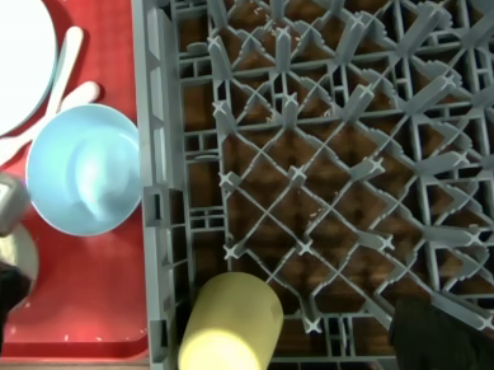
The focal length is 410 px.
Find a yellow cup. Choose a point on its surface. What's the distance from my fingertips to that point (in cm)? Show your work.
Where the fingertips would meet: pixel (194, 314), depth ≈ 9.5 cm
Yellow cup: pixel (229, 332), depth ≈ 27.4 cm
Forward = object depth − fingertip depth = 27.4 − 9.5 = 17.9 cm
Right of the fingertips ≈ 2.3 cm
Down from the fingertips ≈ 7.8 cm
Total distance = √(forward² + right² + down²) = √(17.9² + 2.3² + 7.8²) = 19.7 cm
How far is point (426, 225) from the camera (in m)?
0.341
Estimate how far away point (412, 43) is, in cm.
33.7
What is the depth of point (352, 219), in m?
0.360
